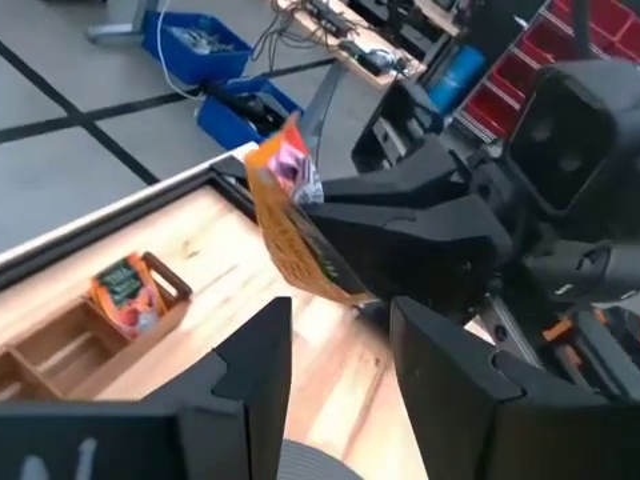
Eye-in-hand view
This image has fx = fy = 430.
Question: Could you estimate how far the spot at <366, 58> is from the camera?
[A] 1.8m
[B] 1.1m
[C] 0.7m
Answer: [A]

Question: How far away from the viewer does the spot at <260, 79> sit?
[A] 2.5m
[B] 3.7m
[C] 5.5m
[D] 8.1m
Answer: [A]

Question: What's the depth of the spot at <80, 188> in this frame?
[A] 0.2m
[B] 0.4m
[C] 1.6m
[D] 0.8m
Answer: [C]

Question: Depth estimate for the spot at <487, 106>, please.
[A] 7.9m
[B] 4.0m
Answer: [B]

Question: Relative to the camera, is the spot at <212, 90> farther off than the spot at <622, 39>?
[A] No
[B] Yes
Answer: [A]

